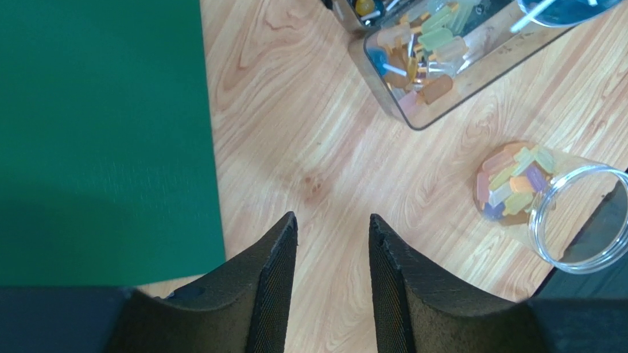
the green mat at (x=83, y=110) observed depth (inches): 11.4
the surface at (x=487, y=267) observed depth (inches): 14.9
the surface at (x=316, y=58) observed depth (inches): 12.1
the surface at (x=532, y=99) observed depth (inches): 13.1
